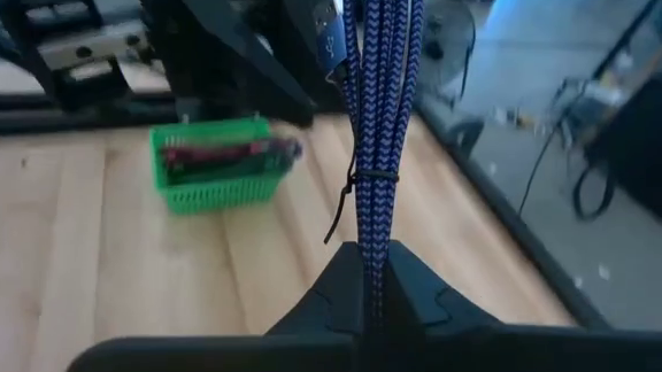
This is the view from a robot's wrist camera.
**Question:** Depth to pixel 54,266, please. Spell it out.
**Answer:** Thirty-eight centimetres.

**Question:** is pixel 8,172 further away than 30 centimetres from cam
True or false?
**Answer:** True.

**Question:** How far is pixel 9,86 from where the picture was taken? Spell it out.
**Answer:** Fifty-four centimetres.

